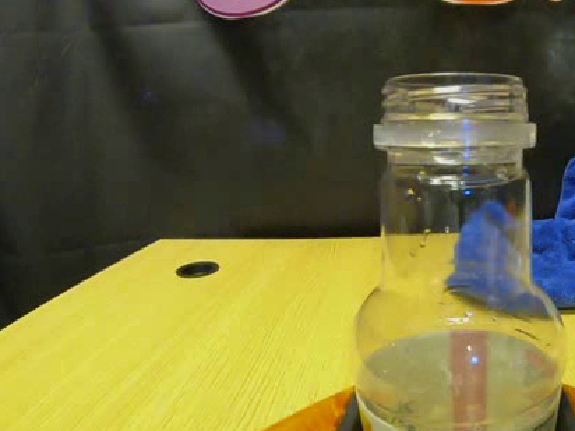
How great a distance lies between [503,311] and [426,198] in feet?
0.113

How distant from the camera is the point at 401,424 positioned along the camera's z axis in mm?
94

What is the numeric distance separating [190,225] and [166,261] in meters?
0.082

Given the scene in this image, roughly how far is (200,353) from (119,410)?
3.60 inches

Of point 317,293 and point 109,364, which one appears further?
point 317,293

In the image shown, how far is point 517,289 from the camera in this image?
91 millimetres

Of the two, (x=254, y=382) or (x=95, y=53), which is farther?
(x=95, y=53)

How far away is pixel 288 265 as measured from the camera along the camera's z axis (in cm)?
51.9

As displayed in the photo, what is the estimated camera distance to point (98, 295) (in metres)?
0.484

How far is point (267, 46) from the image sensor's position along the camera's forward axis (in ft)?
1.749

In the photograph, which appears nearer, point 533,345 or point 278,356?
point 533,345

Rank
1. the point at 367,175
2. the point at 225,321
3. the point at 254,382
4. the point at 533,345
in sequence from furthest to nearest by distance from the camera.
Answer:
the point at 367,175
the point at 225,321
the point at 254,382
the point at 533,345

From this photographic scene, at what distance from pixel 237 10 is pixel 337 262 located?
0.380 meters

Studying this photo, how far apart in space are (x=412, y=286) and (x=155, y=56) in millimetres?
595

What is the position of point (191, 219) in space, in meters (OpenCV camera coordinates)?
(-0.141, 0.007, 0.639)

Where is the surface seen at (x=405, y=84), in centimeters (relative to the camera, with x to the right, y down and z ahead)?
(2.4, -3.3, 9.2)

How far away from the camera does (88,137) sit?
0.634 m

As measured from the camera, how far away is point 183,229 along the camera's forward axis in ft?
2.125

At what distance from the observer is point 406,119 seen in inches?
3.60

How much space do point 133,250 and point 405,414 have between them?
645 millimetres

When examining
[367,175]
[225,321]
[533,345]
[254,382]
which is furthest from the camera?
[367,175]

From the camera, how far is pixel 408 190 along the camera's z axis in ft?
0.307

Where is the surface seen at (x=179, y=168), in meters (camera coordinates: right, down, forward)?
(-0.157, -0.072, 0.618)
